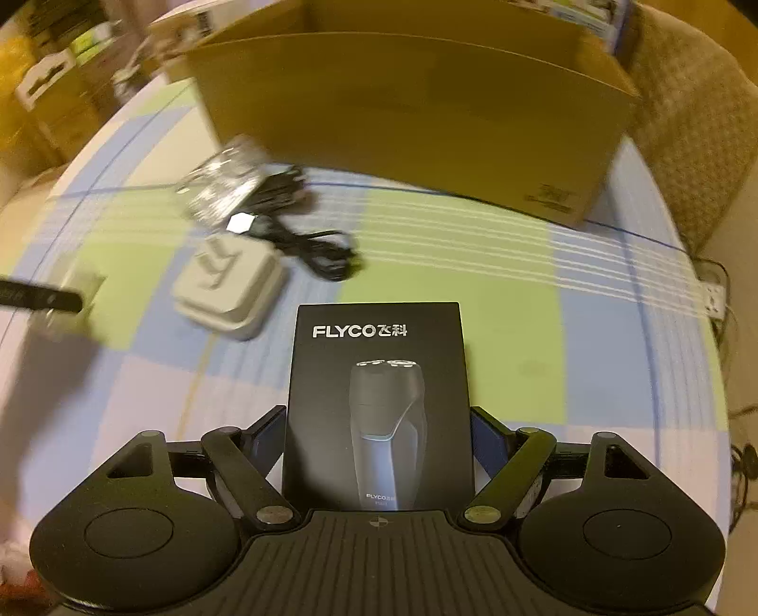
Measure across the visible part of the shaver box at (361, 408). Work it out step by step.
Real size: about 6.6 cm
Edges: (288, 408), (468, 408)
Apparent size = 468 - 288 = 180 px
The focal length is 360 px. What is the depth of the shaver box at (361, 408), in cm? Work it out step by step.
Depth = focal length * real size / apparent size = 360 * 6.6 / 180 = 13.2 cm
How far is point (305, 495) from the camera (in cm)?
11.2
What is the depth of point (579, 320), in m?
0.206
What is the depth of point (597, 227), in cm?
24.5
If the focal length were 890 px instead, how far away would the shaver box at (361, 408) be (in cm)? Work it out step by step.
Depth = focal length * real size / apparent size = 890 * 6.6 / 180 = 32.6 cm
